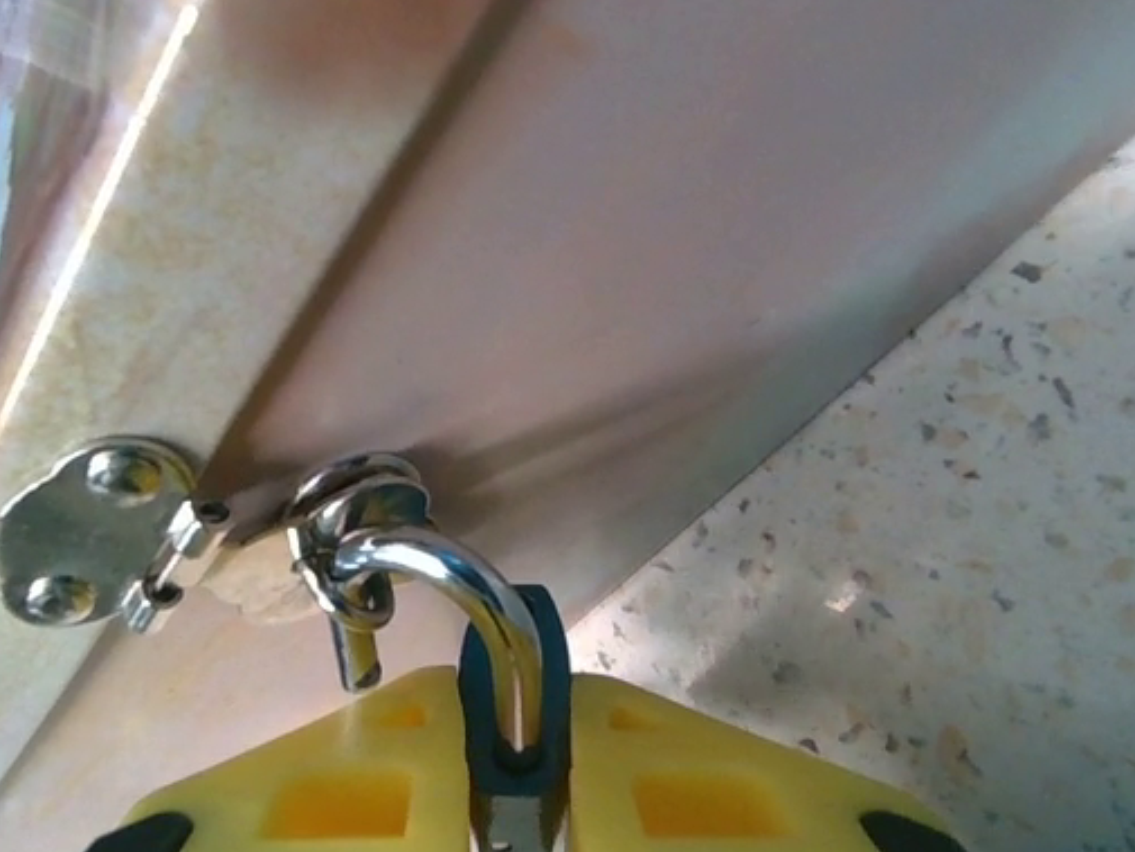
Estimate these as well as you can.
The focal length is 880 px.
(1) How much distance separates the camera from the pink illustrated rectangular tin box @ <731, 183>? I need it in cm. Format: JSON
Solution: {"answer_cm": 7.0}
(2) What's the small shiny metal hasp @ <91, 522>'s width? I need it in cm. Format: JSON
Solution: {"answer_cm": 1.9}
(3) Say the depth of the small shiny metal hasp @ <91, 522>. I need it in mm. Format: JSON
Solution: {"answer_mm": 66}
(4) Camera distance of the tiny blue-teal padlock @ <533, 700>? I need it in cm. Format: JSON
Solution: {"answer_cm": 7.7}
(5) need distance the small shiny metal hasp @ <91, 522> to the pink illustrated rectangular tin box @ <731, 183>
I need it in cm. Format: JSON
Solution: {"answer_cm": 5.6}
